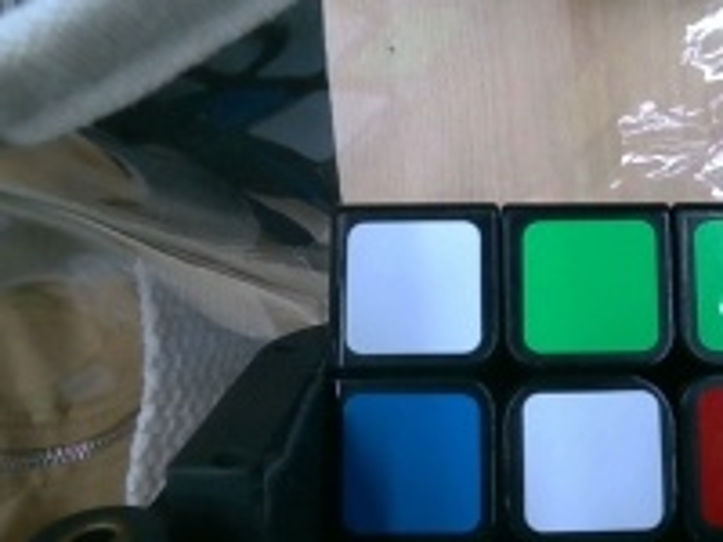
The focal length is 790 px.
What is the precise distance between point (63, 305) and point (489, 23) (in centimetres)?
17.5

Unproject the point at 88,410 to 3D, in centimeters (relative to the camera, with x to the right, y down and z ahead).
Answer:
(-9.2, 4.8, 28.9)

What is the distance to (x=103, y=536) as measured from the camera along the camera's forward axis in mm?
70

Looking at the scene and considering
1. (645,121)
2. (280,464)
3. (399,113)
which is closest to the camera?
(280,464)

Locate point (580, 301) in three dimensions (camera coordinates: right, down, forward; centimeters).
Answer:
(2.5, 0.3, 8.7)

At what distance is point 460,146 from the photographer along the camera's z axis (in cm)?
26.3

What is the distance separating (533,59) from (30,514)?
0.226 metres

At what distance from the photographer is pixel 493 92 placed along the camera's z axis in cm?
26.1

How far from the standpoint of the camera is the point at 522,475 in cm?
8.4

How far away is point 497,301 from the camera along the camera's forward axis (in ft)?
0.291

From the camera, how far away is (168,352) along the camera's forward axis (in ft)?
0.294

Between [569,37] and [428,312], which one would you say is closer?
[428,312]

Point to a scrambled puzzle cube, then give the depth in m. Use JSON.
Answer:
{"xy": [591, 467], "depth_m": 0.083}

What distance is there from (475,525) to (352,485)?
0.047 ft

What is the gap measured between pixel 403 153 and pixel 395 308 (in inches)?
7.22

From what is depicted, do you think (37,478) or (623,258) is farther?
(37,478)

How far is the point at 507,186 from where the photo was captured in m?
0.256

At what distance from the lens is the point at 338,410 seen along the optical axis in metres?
0.089
